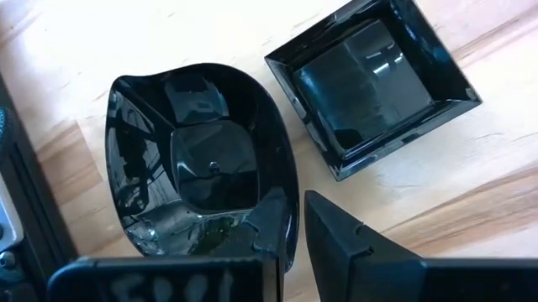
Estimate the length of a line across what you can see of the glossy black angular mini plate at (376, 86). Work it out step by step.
True size ≈ 6.1 cm
Edge pixels: (301, 119), (438, 39)
Size in pixels = √((438 − 301)² + (119 − 39)²) = 159 px
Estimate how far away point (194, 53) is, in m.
0.14
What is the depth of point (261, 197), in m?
0.13
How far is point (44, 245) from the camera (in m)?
0.14
